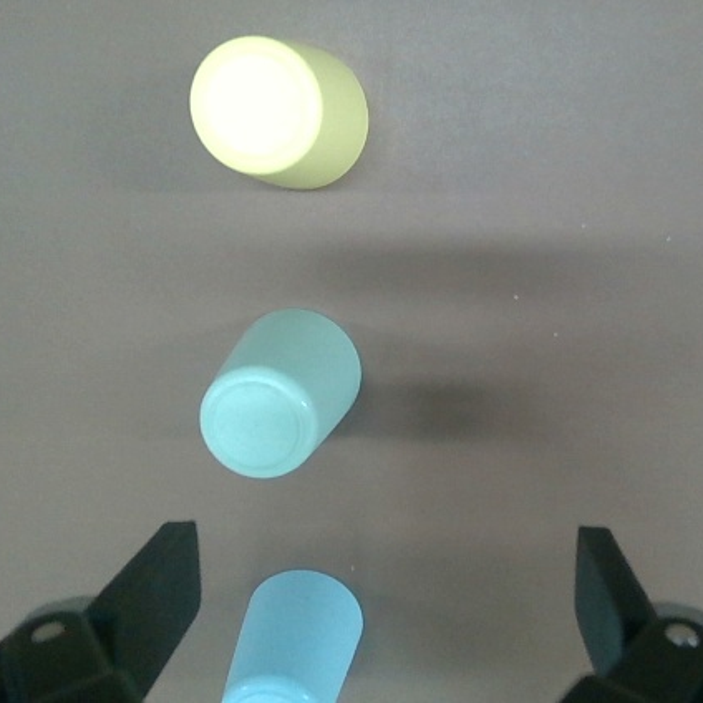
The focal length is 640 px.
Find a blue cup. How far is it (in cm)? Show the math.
Location: (295, 635)
Edges: (241, 628), (352, 662)
Size in the image = sqrt((352 - 241)^2 + (662 - 628)^2) = 116 px
Actual size: about 6.9 cm
Distance = focal length * actual size / size in the image = 640 * 6.9 / 116 = 38.1 cm
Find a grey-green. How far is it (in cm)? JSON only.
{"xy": [279, 398], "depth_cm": 29.2}
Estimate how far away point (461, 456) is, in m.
0.389
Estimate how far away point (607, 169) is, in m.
0.349
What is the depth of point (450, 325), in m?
0.371
